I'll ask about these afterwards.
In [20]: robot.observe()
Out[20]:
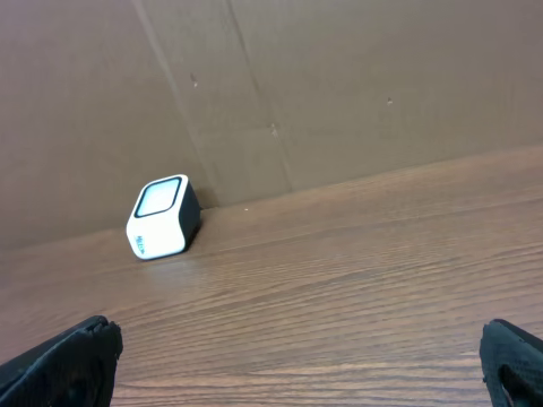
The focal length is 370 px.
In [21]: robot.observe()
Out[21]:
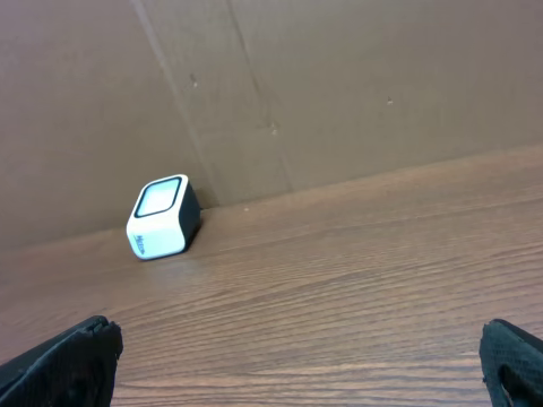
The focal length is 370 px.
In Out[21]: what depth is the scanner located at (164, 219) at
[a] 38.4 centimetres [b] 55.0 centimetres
b
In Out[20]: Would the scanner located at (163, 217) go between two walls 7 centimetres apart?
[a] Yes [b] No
b
